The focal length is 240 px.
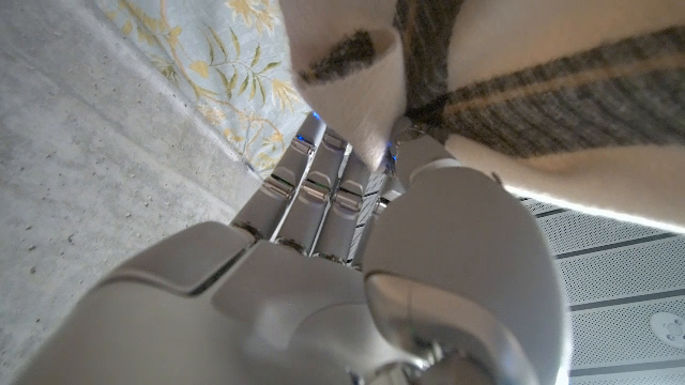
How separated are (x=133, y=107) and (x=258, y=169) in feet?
1.249

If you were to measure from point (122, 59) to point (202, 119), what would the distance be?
0.195 meters

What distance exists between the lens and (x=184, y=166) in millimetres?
626

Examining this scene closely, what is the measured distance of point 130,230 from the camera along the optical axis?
46.9 centimetres

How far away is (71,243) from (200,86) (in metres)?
0.415

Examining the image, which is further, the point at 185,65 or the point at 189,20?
the point at 185,65

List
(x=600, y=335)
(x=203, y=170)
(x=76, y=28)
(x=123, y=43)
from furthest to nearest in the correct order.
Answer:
(x=600, y=335) > (x=203, y=170) > (x=123, y=43) > (x=76, y=28)

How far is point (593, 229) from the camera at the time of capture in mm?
1038

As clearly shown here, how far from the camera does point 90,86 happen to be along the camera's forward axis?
466 mm

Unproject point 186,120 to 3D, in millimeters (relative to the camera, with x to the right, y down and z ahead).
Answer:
(-449, -209, 669)

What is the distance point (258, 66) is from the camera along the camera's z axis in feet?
1.919

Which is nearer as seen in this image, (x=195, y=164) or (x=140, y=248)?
(x=140, y=248)

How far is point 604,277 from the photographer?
967 millimetres

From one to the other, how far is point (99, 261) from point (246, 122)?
451 mm

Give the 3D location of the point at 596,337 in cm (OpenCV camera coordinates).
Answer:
(97.3, 49.2, 92.7)

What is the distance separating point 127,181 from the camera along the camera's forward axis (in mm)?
488

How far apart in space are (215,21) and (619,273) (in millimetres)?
1571

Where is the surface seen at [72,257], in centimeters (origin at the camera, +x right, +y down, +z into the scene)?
(-44.1, 8.4, 38.3)

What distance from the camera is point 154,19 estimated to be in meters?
0.499

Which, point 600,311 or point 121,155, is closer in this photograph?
point 121,155

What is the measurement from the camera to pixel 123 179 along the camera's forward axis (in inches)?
18.90

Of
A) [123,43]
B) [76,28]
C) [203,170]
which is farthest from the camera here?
[203,170]

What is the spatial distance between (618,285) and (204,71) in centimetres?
158.9
